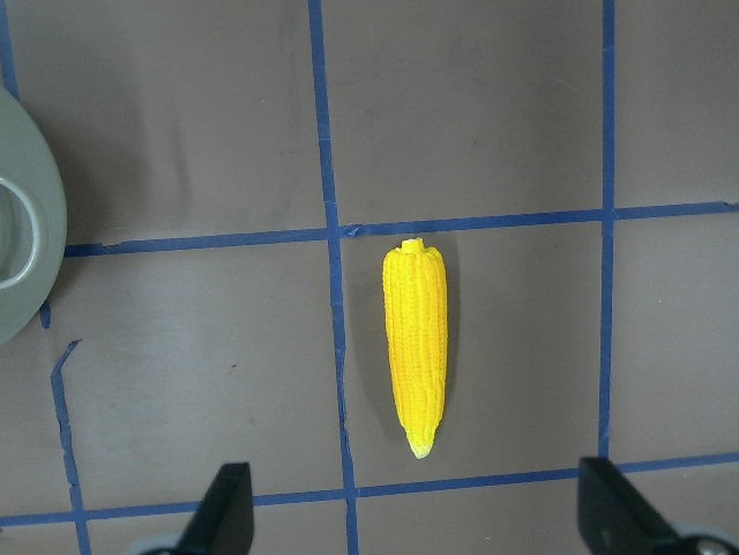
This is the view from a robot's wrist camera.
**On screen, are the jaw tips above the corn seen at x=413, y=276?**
No

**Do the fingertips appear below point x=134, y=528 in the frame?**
No

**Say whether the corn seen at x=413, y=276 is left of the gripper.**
No

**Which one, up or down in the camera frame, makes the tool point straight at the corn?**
Up

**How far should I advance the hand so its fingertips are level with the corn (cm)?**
Around 26.9 centimetres

